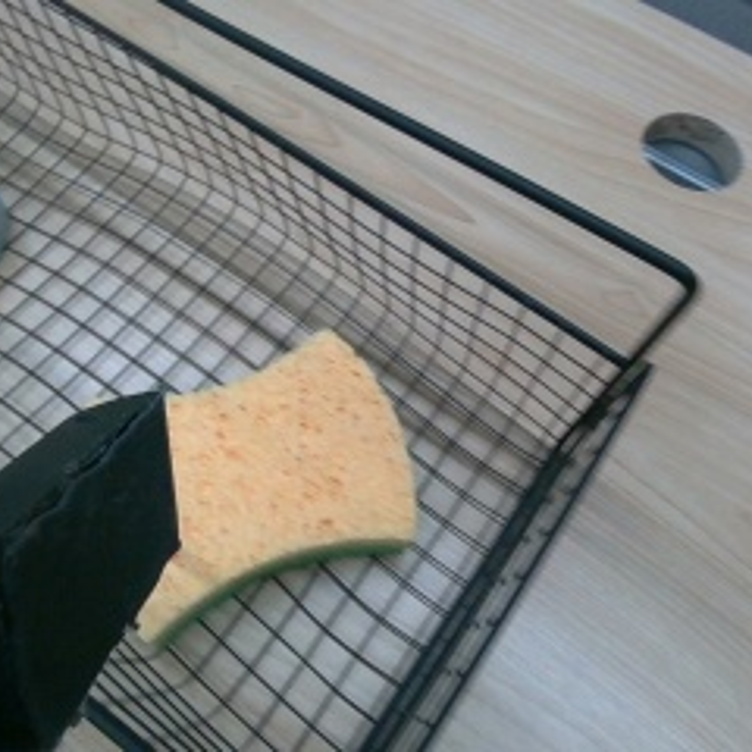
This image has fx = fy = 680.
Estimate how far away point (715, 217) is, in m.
0.31
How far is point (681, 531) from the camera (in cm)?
24.4
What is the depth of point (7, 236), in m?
0.27
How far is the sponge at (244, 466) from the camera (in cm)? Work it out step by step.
Real size ≈ 6.1 cm
Opposite edges: (214, 389), (284, 567)
Apparent size = √((284 − 214)² + (567 − 389)²) = 191 px
Distance from the camera = focal length × real size / apparent size = 680 × 6.1 / 191 = 21.7 cm
